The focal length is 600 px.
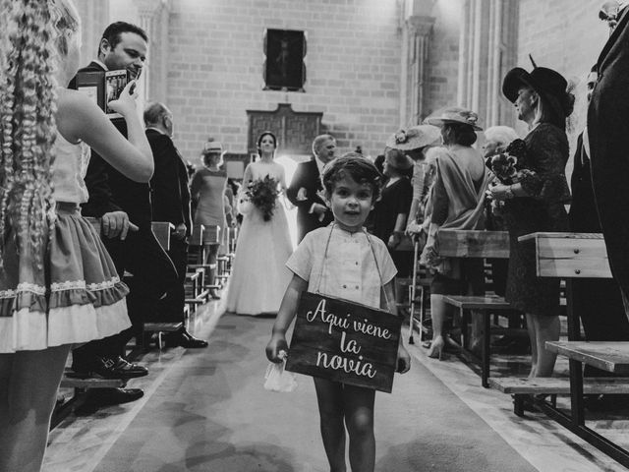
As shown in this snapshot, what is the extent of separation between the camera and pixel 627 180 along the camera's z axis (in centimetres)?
112

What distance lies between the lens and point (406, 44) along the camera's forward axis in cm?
1447

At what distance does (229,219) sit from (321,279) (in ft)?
24.9

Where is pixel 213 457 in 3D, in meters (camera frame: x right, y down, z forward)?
(-0.40, 0.88, 2.38)

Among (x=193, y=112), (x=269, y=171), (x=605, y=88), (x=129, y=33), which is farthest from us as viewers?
(x=193, y=112)

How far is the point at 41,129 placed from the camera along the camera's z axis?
1401 mm

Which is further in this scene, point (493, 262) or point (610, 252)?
point (493, 262)

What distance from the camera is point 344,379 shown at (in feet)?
5.99

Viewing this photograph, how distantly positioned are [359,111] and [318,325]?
13265 mm

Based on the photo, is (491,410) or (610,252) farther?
(491,410)

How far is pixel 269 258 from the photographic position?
6.45m

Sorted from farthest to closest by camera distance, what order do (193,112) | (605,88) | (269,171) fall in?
(193,112) → (269,171) → (605,88)

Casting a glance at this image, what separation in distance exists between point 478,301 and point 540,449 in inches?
50.0

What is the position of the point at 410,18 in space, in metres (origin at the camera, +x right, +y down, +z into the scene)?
(2.27, -5.15, 14.12)

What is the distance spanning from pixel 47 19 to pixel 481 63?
283 inches

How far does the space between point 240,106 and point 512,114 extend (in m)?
8.21

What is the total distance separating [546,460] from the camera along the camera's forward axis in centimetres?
242

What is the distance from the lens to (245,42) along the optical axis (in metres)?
14.4

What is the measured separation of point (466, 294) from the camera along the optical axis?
4.53 m

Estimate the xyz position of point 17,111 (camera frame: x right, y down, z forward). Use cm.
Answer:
(-69, -29, 139)

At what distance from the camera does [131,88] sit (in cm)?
188

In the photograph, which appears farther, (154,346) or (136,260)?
(154,346)

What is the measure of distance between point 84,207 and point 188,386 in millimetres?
1279
